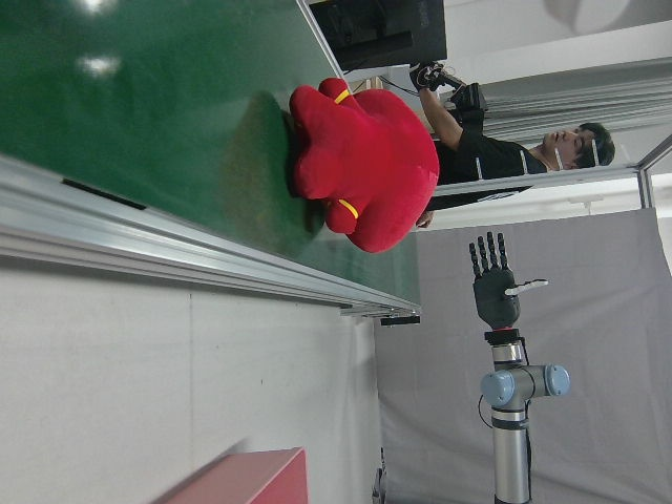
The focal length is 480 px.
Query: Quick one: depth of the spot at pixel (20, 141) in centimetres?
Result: Looks like 15.1cm.
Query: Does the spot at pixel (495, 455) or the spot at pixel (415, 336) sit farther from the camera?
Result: The spot at pixel (415, 336).
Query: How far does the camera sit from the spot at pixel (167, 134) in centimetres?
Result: 23.0cm.
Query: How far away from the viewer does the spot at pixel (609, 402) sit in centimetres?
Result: I'd say 149.2cm.
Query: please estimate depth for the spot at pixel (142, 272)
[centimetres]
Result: The depth is 25.4cm.
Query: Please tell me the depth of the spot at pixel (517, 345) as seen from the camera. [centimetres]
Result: Approximately 126.0cm.
